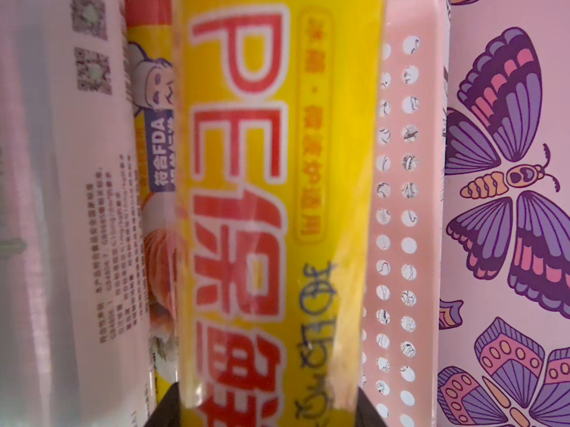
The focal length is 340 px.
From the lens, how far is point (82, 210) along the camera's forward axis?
90mm

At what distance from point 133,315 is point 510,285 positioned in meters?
0.469

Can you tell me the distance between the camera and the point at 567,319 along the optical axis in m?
0.408

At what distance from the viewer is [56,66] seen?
0.082 metres

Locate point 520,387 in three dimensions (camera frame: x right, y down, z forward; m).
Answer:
(0.291, 0.202, 0.443)

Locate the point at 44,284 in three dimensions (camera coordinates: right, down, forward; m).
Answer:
(-0.062, 0.017, 0.085)

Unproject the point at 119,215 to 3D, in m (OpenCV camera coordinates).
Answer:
(-0.049, 0.000, 0.100)

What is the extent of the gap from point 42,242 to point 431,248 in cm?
17.1

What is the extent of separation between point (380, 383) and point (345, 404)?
0.159 metres

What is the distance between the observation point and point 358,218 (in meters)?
0.060

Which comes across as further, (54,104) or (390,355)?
(390,355)

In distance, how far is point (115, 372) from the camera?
0.099 meters

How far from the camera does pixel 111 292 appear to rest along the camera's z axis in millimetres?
97

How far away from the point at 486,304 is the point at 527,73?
0.266 metres

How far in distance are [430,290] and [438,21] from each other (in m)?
0.130

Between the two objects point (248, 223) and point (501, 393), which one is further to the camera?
point (501, 393)

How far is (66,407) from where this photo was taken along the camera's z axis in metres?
0.090

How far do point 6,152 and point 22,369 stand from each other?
0.164 feet

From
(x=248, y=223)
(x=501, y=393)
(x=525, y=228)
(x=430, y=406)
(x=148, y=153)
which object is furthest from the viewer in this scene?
(x=501, y=393)

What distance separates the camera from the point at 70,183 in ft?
0.286

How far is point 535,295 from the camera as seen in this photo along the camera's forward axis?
42.4 centimetres

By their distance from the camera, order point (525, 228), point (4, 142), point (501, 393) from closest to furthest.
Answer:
point (4, 142) → point (525, 228) → point (501, 393)

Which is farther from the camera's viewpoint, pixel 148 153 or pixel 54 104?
pixel 148 153
